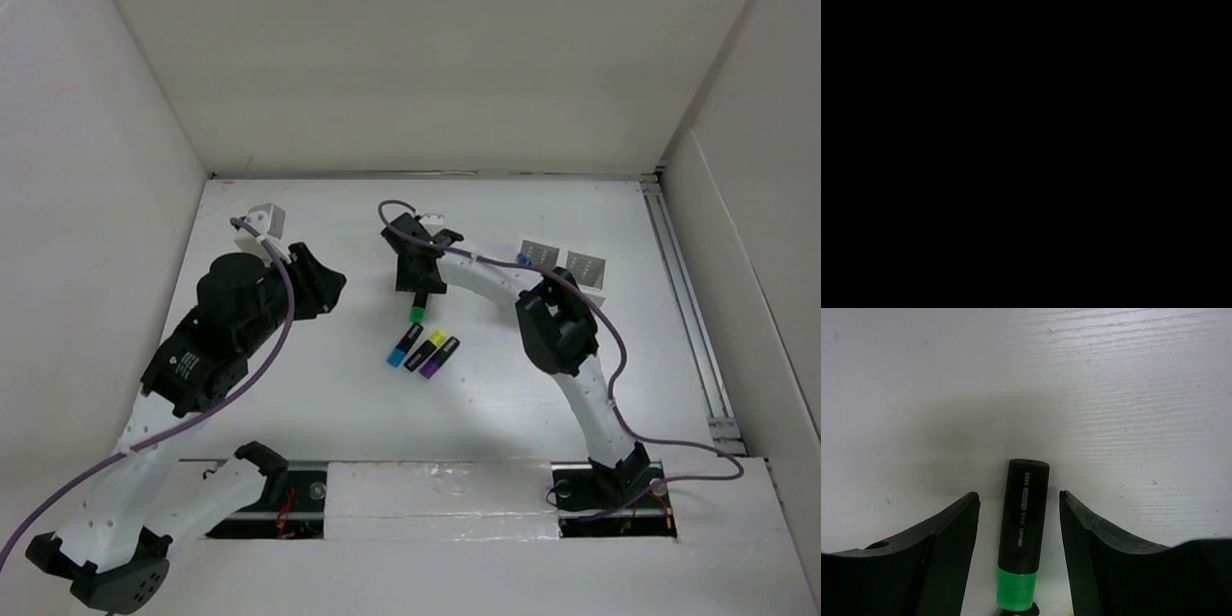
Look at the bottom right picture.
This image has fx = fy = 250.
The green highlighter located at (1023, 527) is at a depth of 15.0 centimeters.
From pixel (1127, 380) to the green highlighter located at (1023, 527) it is 10.0 centimeters.
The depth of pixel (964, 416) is 14.5 centimeters.
